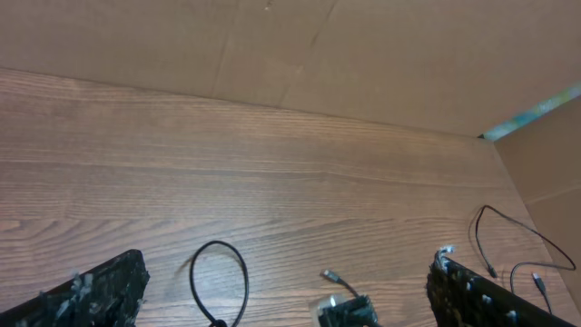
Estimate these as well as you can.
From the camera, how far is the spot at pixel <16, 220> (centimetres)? Approximately 39.0 centimetres.
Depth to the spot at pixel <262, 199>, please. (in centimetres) 54.2 centimetres.
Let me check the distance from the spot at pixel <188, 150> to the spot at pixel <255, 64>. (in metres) Just about 0.200 metres.
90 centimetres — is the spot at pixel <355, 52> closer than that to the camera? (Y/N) Y
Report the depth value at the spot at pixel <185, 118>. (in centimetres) I'd estimate 56.0 centimetres.
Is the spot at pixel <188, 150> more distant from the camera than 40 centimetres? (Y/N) Y
